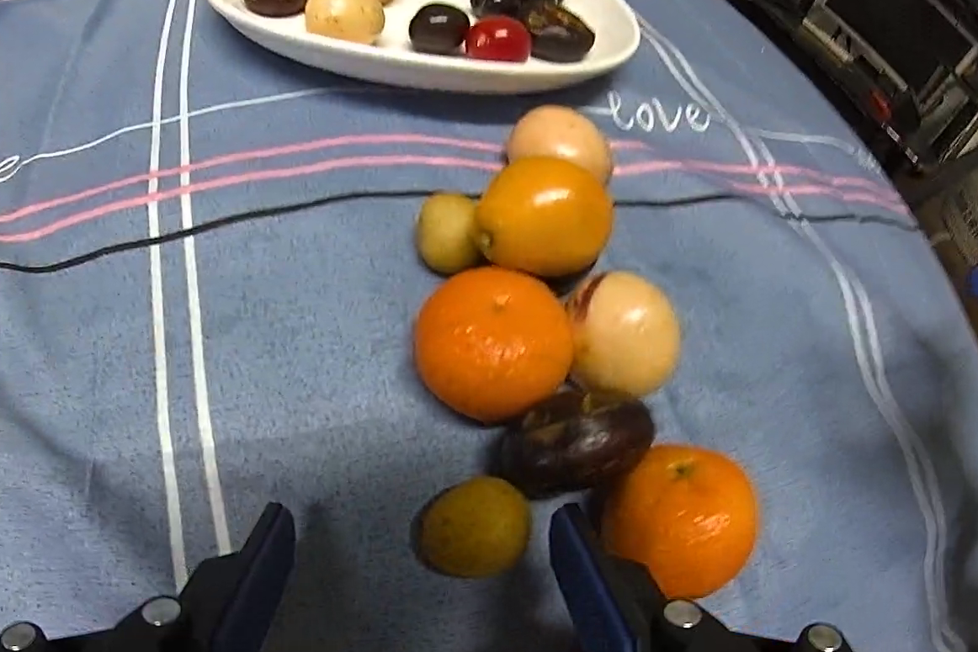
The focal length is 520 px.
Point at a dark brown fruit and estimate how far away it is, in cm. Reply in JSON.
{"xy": [576, 447], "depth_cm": 12.6}
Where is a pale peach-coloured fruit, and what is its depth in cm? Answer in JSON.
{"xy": [627, 333], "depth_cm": 14.2}
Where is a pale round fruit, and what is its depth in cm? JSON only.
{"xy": [560, 141], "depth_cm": 18.2}
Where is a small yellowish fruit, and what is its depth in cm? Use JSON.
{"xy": [448, 232], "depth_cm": 16.3}
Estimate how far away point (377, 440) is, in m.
0.151
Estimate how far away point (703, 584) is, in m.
0.112
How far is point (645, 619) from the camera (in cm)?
7.2
